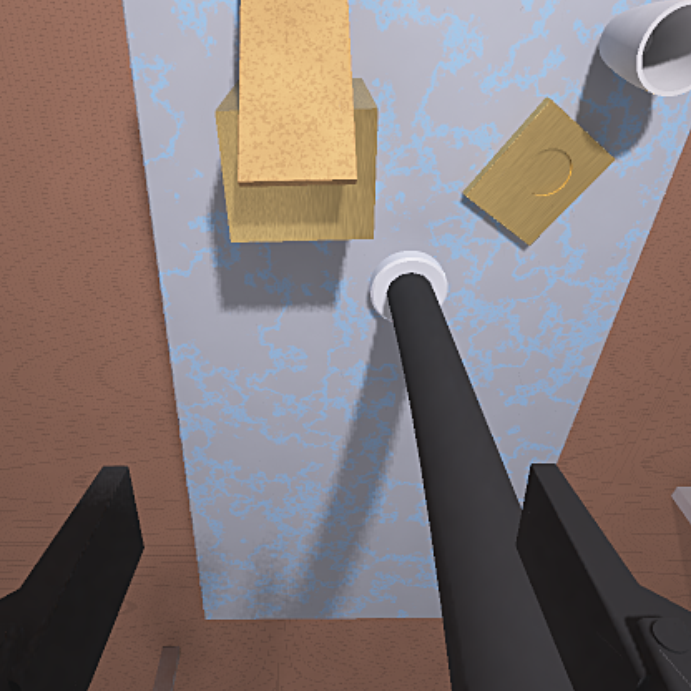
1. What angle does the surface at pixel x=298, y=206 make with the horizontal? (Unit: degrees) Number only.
0
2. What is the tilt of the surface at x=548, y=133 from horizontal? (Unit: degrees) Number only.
0
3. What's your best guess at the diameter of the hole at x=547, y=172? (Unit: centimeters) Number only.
5
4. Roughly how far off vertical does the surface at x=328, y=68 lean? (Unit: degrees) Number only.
44
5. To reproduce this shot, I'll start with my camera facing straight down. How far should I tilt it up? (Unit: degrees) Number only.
36
